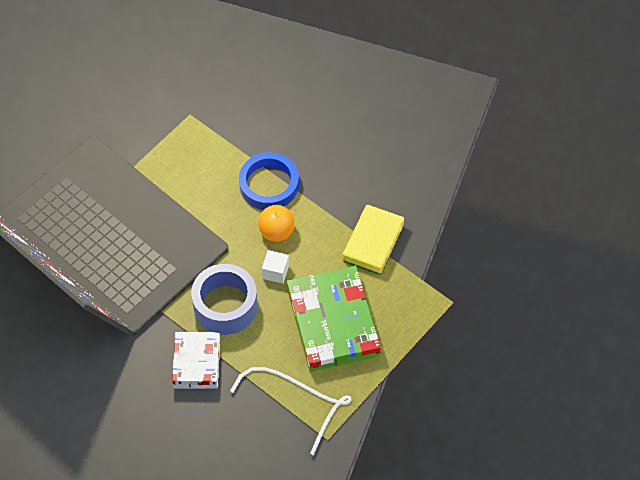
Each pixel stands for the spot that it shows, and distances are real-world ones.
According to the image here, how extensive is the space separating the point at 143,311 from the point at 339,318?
315 millimetres

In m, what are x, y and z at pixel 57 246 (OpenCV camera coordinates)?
(-0.431, 0.011, 2.707)

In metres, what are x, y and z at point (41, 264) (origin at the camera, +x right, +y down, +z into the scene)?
(-0.418, 0.037, 2.479)

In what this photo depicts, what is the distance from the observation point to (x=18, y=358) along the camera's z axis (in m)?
2.620

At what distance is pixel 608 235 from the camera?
3598 millimetres

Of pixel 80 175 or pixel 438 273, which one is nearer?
pixel 80 175

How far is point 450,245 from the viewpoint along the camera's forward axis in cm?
358.9

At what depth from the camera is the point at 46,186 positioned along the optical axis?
2768mm

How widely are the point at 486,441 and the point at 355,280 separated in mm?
831

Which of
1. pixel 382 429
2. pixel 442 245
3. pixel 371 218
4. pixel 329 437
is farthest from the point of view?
pixel 442 245

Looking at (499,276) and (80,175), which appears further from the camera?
(499,276)

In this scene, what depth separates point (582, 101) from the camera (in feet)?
12.408

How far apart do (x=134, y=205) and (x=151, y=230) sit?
0.058 metres

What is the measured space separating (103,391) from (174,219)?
0.323 metres

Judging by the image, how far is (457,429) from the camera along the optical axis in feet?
11.040

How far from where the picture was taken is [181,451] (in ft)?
8.318

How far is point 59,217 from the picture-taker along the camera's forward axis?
2736mm
